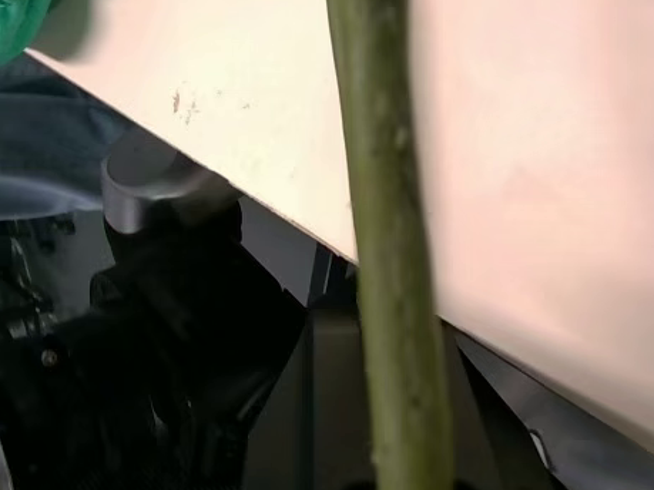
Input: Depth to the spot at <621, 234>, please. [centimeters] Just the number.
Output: 7
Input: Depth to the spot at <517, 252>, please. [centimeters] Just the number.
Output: 8
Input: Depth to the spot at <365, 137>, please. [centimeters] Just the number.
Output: 7
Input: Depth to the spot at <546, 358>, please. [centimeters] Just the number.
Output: 8
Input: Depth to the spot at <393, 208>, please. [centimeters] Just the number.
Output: 7
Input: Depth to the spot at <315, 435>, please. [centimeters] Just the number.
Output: 6
